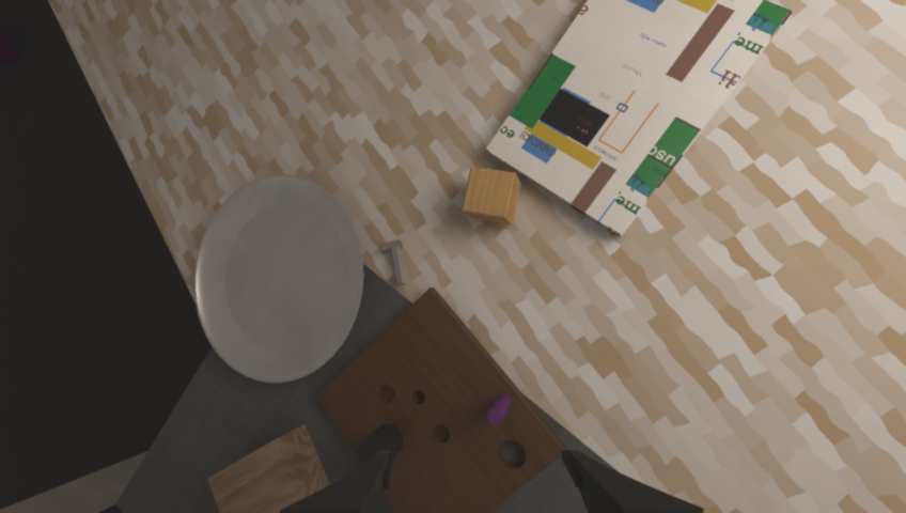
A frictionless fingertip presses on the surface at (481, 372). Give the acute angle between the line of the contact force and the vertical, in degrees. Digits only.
0
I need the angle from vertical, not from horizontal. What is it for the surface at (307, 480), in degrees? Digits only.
0
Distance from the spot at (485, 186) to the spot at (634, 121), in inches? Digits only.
4.4
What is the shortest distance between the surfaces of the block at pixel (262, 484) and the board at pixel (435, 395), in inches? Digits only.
1.3
